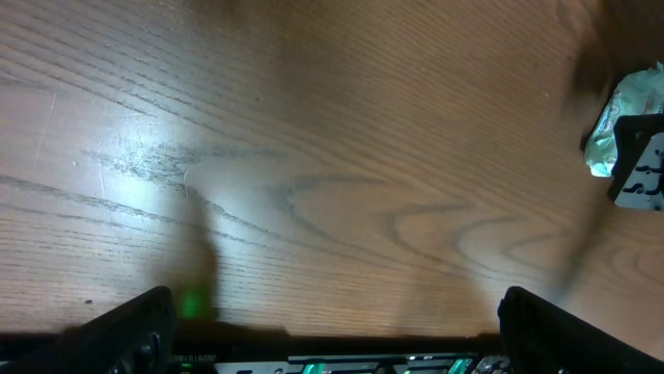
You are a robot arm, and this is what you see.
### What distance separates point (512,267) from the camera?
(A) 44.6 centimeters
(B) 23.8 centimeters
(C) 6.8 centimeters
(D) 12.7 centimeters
A

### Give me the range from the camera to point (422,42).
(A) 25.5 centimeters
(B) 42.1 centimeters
A

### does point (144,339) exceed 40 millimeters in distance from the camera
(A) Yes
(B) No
A

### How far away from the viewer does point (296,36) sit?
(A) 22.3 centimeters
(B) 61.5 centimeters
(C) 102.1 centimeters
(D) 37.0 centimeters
A

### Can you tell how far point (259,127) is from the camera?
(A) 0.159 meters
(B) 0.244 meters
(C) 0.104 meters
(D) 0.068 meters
B

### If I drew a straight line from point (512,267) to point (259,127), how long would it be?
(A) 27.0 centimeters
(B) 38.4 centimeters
B

